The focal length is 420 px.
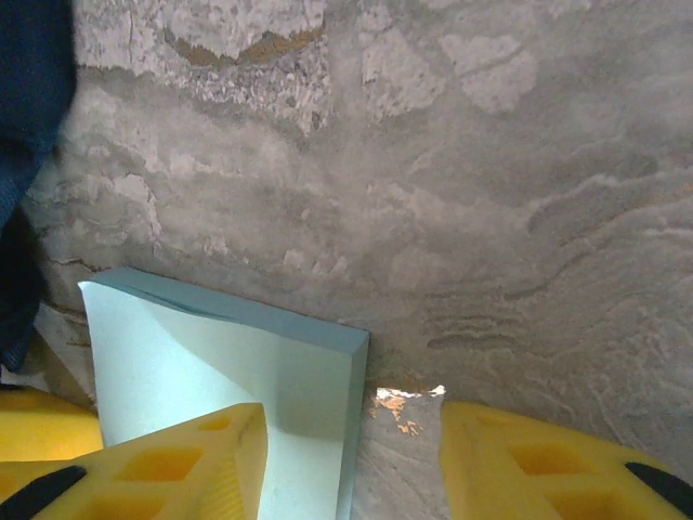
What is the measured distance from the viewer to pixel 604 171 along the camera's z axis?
6.8cm

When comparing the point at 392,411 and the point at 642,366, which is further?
the point at 392,411

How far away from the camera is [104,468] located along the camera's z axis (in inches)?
2.52

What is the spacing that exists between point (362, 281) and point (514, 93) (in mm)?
46

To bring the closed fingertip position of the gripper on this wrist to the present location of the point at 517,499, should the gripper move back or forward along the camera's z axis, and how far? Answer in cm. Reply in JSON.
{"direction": "back", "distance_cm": 3.8}

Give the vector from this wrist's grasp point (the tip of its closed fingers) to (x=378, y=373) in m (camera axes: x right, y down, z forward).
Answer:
(0.006, -0.010, 0.003)

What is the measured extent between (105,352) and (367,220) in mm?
82

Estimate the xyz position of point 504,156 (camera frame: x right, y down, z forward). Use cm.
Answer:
(2.7, -1.8, 7.4)

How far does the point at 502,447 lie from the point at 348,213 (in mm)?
52

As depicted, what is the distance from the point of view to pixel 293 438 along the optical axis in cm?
9.6

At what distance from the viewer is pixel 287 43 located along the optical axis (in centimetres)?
8.4

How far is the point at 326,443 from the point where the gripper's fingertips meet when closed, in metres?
0.008

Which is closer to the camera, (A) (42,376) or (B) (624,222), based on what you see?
(B) (624,222)

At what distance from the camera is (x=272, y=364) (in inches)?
3.65

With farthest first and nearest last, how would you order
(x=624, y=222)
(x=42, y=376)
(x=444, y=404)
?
(x=42, y=376), (x=444, y=404), (x=624, y=222)

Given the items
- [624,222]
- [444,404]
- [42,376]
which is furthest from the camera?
[42,376]

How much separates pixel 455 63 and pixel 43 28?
96mm

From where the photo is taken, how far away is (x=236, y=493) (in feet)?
0.24

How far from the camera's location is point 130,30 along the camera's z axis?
99 millimetres

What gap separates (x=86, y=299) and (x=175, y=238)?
29mm

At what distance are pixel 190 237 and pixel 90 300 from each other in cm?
3.2

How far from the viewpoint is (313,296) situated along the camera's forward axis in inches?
3.85

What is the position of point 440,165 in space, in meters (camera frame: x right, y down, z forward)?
(0.017, -0.017, 0.079)

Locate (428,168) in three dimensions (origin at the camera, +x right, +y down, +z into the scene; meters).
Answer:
(0.015, -0.017, 0.080)

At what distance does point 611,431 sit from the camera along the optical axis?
0.258 ft

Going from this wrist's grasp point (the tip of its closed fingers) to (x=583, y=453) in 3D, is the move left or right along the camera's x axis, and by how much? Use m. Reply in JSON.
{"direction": "right", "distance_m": 0.036}

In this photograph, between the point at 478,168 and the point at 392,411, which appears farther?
the point at 392,411
